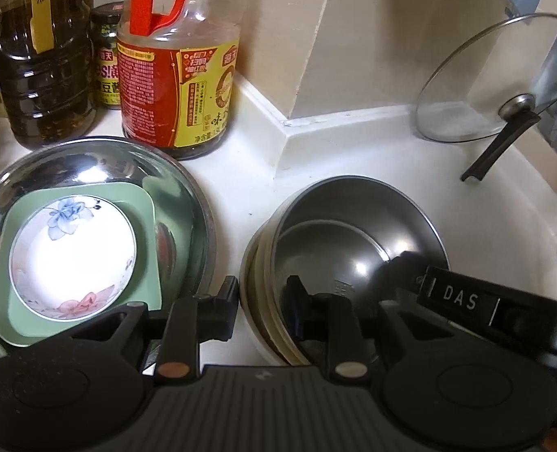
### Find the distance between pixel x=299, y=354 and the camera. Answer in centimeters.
11.5cm

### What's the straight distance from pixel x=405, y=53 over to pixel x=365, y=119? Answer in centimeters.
9.3cm

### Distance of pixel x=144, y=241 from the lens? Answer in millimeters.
216mm

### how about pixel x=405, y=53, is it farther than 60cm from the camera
no

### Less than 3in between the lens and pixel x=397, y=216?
no

